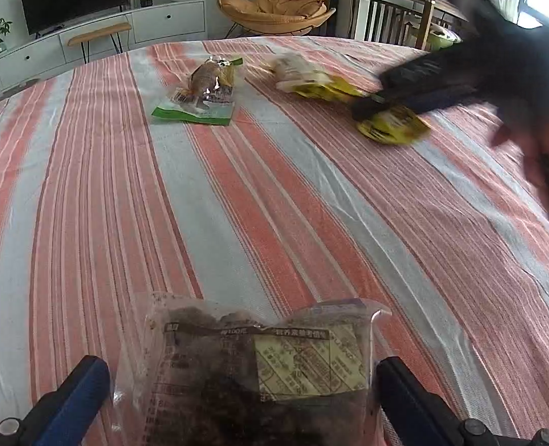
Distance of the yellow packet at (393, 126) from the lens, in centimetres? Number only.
23.2

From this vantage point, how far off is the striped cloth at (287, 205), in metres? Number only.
0.171

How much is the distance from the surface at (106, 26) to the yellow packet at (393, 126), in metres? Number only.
2.652

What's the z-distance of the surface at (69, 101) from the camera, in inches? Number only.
10.8

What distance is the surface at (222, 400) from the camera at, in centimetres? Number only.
8.0

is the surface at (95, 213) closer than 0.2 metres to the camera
yep

